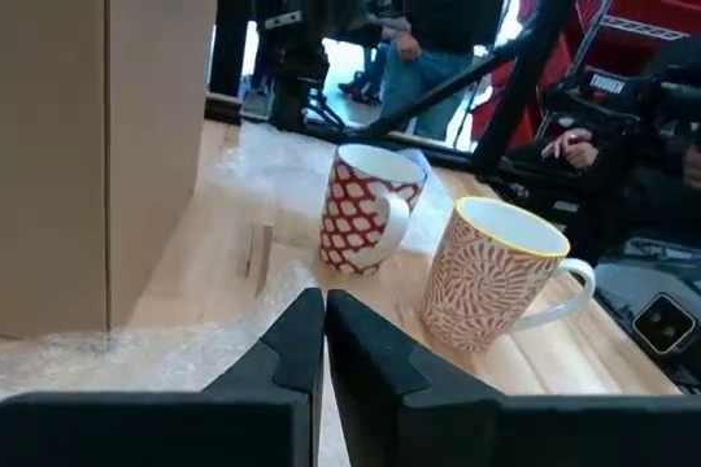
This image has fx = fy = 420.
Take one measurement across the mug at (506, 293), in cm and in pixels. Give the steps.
Real size ≈ 11.1 cm
Edge pixels: (486, 347), (536, 216)
Apparent size = √((536 − 486)² + (347 − 216)²) = 140 px
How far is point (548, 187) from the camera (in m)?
0.76
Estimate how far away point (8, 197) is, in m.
0.19
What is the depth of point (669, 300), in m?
0.38
